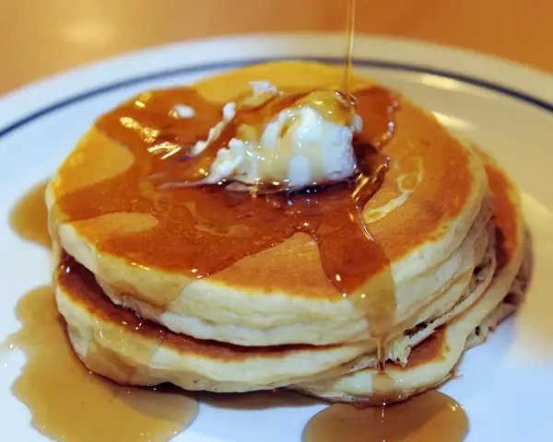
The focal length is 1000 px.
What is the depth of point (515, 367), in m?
0.291
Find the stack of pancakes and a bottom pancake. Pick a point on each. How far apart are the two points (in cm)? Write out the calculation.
Stack of pancakes: at (289, 279), depth ≈ 27.1 cm
Bottom pancake: at (176, 351), depth ≈ 27.7 cm
Gap in the image plane ≈ 3.7 cm
Depth gap = 27.7 - 27.1 = 0.6 cm
Distance = sqrt(gap in the image plane^2 + depth gap^2) = sqrt(3.7^2 + 0.6^2) = 3.7 cm
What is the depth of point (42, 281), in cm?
32.6
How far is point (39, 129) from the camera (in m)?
0.382
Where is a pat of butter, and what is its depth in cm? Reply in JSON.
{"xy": [283, 146], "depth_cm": 29.6}
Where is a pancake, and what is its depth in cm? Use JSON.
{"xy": [287, 264], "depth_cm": 27.5}
